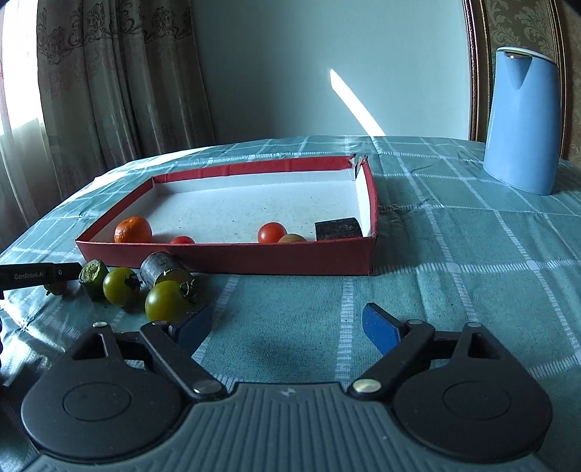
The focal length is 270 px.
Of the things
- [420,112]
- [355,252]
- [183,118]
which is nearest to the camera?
[355,252]

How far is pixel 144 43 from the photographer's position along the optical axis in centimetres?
79.4

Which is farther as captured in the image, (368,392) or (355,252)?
(355,252)

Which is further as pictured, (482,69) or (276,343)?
(482,69)

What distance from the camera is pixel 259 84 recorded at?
1095mm

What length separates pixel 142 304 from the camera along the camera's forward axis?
0.202m

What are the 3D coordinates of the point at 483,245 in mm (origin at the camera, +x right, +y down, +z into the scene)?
(185, 4, 209)

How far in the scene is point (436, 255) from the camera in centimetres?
20.8

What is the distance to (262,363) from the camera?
15.1 cm

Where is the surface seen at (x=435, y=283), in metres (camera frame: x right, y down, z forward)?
(0.112, 0.031, 0.182)

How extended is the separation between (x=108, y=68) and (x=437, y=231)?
112.8 centimetres

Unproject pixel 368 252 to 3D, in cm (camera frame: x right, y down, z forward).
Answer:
(5.8, 0.8, 19.0)

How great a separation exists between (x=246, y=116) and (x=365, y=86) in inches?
23.19

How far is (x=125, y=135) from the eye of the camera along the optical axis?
0.872 meters

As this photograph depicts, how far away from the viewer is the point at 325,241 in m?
0.188

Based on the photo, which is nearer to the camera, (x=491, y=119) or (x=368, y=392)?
(x=368, y=392)

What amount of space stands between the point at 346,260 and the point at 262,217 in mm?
130

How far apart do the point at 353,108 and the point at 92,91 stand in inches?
40.84

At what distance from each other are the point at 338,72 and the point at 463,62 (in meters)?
0.507

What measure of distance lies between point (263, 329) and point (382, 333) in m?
0.088

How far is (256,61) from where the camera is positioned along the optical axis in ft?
3.392

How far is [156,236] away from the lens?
0.954ft

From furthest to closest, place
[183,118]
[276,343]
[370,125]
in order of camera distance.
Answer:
[183,118], [370,125], [276,343]
